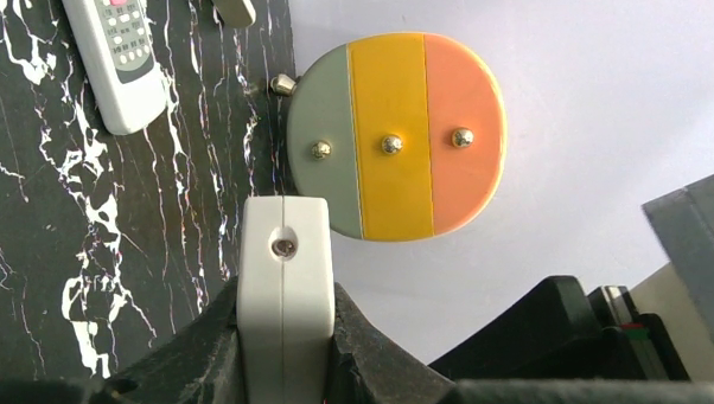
Check the photo: how much farther is the spot at (601,21) than the spot at (483,87) in centimetres? Digits only.
=> 17.9
Depth estimate for the spot at (357,140), please. Report lengths in centimetres. Digits only.
=> 57.4
Which is at less depth: the spot at (686,354) or the spot at (686,194)?
=> spot at (686,194)
I need the actual distance from the spot at (402,159) to the spot at (357,140), not the on-screen one. Report lengths in centimetres. Digits only.
=> 5.3
In this picture, how far from the camera is the spot at (402,159) in centimetres? Digits only.
=> 57.6
What distance is the spot at (652,326) from the camera at in centimetres? Digits only.
=> 16.1
